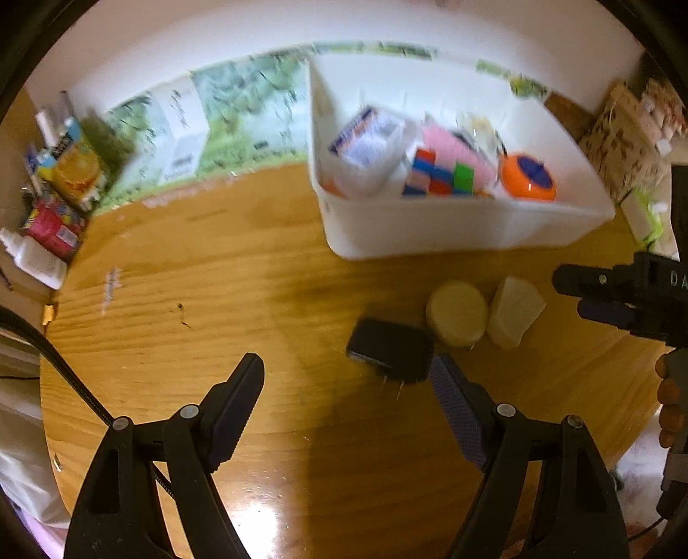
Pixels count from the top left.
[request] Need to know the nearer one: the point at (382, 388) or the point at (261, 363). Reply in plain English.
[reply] The point at (261, 363).
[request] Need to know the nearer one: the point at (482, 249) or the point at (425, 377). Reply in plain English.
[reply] The point at (425, 377).
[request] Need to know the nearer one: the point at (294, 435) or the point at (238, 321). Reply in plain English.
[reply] The point at (294, 435).
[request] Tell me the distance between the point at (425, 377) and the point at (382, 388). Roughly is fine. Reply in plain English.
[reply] approx 3 cm
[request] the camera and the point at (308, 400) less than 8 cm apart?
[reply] No.
